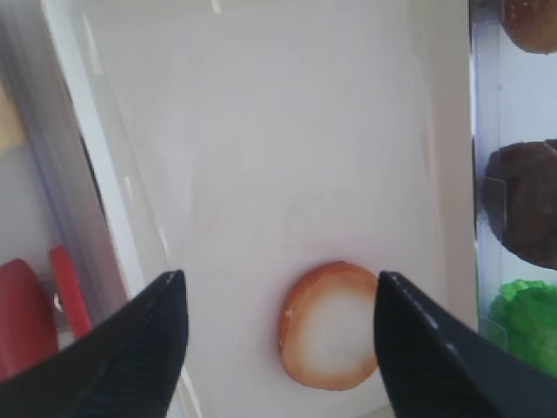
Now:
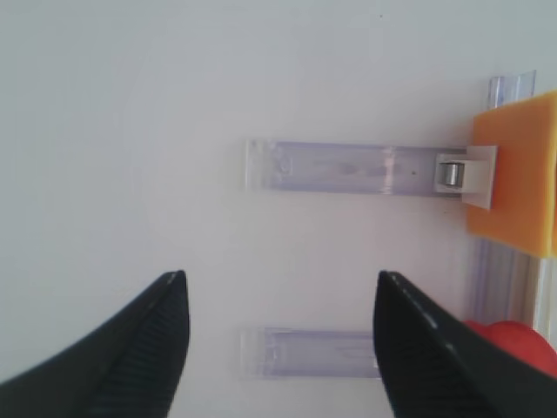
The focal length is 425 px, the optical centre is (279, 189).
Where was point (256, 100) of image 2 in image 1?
out of view
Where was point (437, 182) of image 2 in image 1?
out of view
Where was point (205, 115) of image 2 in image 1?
out of view
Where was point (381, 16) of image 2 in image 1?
out of view
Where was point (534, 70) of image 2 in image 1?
out of view
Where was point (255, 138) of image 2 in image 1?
out of view
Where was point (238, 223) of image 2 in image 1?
out of view
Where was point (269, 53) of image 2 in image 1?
out of view
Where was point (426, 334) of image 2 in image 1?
on the gripper
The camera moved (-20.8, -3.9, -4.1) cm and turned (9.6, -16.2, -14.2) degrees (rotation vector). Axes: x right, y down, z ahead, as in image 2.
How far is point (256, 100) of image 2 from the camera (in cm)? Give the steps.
Match in image 1: out of view, so can't triangulate
Depth by eye: about 29.9 cm
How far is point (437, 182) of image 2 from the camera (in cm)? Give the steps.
Match in image 1: out of view, so can't triangulate
Depth by eye: about 30.4 cm
